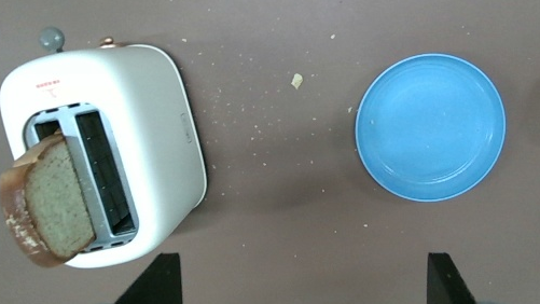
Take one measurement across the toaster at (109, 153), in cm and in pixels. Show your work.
Actual size: about 21.5 cm
Opposite edges: (75, 50), (143, 255)
Size in the image = sqrt((143 - 75)^2 + (255 - 50)^2) = 216 px
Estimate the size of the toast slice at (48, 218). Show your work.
Actual size: about 10.2 cm
Opposite edges: (26, 154), (63, 262)
Size in the image = sqrt((63 - 26)^2 + (262 - 154)^2) = 114 px
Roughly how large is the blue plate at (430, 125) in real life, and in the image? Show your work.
Actual size: about 19.9 cm
Opposite edges: (356, 127), (504, 127)
Size in the image = 504 - 356 = 148 px
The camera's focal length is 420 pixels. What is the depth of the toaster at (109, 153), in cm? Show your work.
Distance from the camera = focal length * actual size / size in the image = 420 * 21.5 / 216 = 41.8 cm
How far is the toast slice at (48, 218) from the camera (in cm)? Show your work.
Distance from the camera = focal length * actual size / size in the image = 420 * 10.2 / 114 = 37.6 cm
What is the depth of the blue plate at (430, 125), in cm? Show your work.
Distance from the camera = focal length * actual size / size in the image = 420 * 19.9 / 148 = 56.5 cm
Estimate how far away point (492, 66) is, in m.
0.562
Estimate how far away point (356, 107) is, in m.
0.568
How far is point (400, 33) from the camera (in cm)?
55.4
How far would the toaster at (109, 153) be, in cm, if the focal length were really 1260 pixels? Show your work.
Distance from the camera = focal length * actual size / size in the image = 1260 * 21.5 / 216 = 125.4 cm
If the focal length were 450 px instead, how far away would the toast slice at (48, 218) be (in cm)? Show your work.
Distance from the camera = focal length * actual size / size in the image = 450 * 10.2 / 114 = 40.3 cm
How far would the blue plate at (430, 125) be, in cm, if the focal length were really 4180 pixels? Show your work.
Distance from the camera = focal length * actual size / size in the image = 4180 * 19.9 / 148 = 562.0 cm
